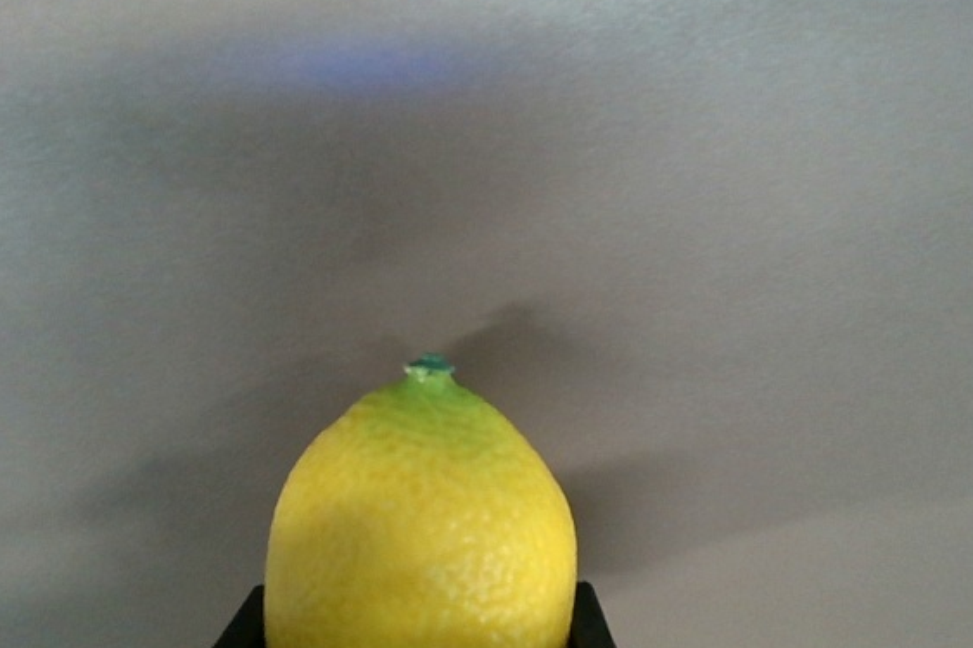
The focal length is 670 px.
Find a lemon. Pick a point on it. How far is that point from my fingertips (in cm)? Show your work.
Where the fingertips would meet: at (423, 607), depth ~ 16.4 cm
Lemon: at (419, 581), depth ~ 11.3 cm
Ahead = object depth - fingertip depth = 11.3 - 16.4 = -5.1 cm
Right of the fingertips ~ 0.3 cm
Down from the fingertips ~ -2.3 cm
Total distance = sqrt(ahead**2 + right**2 + down**2) = sqrt((-5.1)**2 + 0.3**2 + (-2.3)**2) = 5.6 cm
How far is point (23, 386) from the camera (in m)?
0.155
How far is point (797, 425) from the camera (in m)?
0.162
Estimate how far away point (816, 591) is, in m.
0.185
